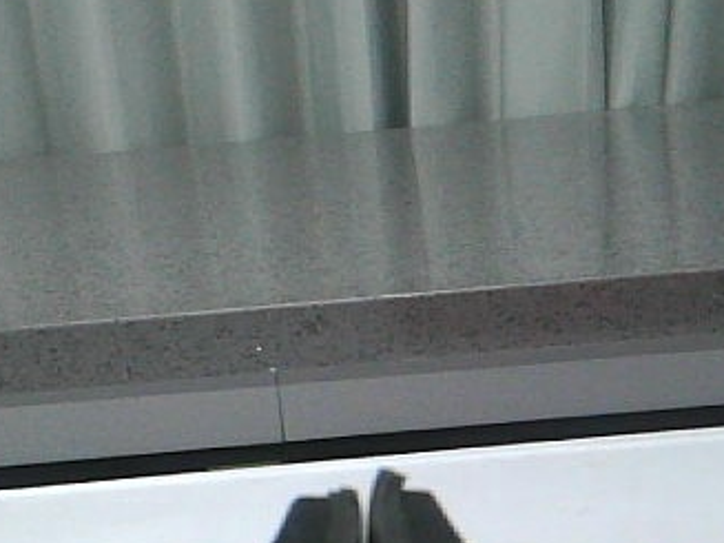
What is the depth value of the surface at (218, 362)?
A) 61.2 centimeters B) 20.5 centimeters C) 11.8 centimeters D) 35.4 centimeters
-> A
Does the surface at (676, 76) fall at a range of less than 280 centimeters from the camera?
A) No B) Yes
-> B
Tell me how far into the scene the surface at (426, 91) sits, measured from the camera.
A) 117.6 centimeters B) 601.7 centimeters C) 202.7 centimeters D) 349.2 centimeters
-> A
